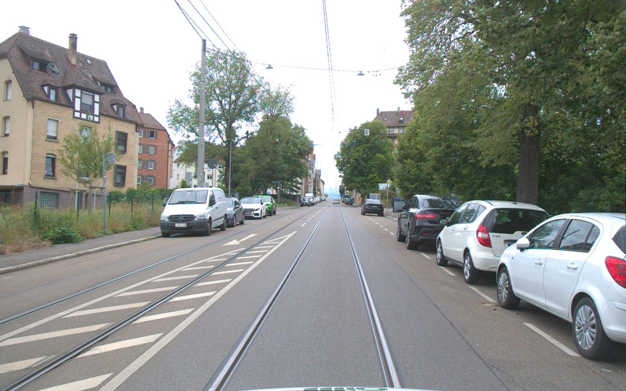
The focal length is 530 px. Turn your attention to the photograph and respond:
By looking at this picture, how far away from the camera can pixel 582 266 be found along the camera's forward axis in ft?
19.2

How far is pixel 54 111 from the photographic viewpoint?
46386 mm

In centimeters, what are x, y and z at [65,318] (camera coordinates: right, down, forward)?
(-310, 147, 645)

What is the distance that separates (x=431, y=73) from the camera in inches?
702

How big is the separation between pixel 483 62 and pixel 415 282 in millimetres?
5862

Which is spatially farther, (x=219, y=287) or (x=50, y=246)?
(x=50, y=246)

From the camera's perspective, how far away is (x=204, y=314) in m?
6.75

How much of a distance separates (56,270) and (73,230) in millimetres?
6093

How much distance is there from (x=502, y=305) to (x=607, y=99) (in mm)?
3877

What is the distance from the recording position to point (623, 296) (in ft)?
16.8

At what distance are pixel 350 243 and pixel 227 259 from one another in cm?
568

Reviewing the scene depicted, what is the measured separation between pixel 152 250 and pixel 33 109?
120ft

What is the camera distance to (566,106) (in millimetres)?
11568

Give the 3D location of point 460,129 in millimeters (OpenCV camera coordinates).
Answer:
(8297, -3475, 30687)

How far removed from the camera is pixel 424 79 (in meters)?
17.8

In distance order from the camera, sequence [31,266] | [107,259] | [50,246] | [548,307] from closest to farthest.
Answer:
1. [548,307]
2. [31,266]
3. [107,259]
4. [50,246]

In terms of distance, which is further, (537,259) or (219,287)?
(219,287)

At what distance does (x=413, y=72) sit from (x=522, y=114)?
3.98 metres

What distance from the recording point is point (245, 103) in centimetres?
7299

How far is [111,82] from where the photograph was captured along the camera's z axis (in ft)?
181

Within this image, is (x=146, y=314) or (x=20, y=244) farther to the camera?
(x=20, y=244)

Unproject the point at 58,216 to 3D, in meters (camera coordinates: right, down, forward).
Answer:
(-8.45, 0.76, 17.11)

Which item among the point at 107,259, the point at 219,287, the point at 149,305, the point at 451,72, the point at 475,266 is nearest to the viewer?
the point at 149,305
